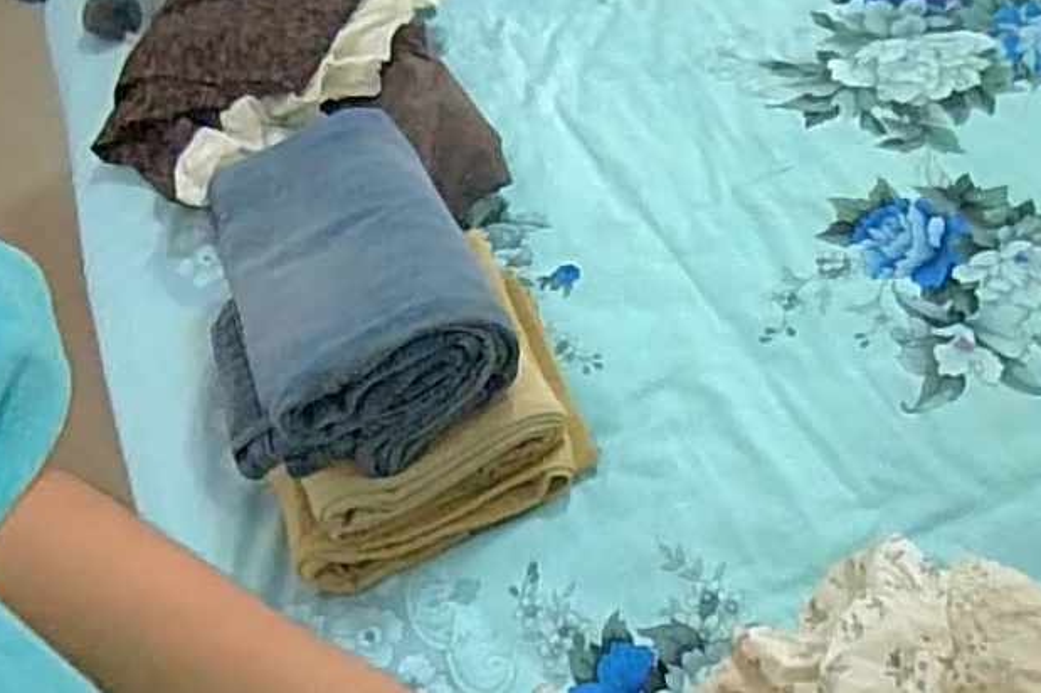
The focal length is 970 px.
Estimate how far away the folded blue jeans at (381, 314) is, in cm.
74.4
